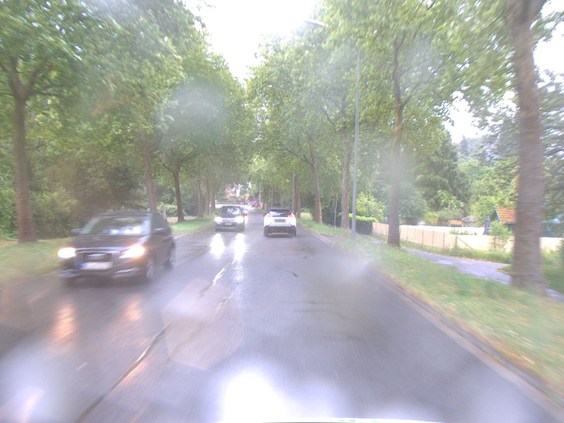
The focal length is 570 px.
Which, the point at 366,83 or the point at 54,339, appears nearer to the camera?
the point at 54,339

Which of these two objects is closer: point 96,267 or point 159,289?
point 159,289

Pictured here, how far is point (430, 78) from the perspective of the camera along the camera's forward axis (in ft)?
74.7

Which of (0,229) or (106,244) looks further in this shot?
(0,229)

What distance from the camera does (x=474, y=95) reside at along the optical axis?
839 inches

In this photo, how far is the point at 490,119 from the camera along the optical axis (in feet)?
72.4

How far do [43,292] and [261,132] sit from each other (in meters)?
40.0

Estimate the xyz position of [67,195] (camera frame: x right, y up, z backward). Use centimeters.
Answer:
(-1878, 137, -5081)

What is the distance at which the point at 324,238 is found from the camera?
29426mm

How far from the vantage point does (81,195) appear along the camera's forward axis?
56.2m

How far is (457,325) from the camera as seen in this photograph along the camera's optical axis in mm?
7443

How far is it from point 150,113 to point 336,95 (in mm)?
13478

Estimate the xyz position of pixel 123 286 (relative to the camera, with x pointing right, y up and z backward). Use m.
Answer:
(-3.19, -1.44, -11.61)

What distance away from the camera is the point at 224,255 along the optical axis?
61.5 ft

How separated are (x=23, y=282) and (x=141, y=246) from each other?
8.09 ft

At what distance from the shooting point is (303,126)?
1616 inches

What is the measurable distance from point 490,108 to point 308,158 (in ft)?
96.8

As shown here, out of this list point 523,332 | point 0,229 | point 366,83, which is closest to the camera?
point 523,332

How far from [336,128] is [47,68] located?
25180 millimetres

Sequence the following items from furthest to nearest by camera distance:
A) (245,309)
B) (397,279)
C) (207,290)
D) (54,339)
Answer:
(397,279), (54,339), (207,290), (245,309)

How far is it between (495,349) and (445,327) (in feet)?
4.45

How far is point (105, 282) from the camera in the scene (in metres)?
11.8

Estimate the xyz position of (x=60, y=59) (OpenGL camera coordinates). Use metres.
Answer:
(-5.94, 3.89, -15.50)
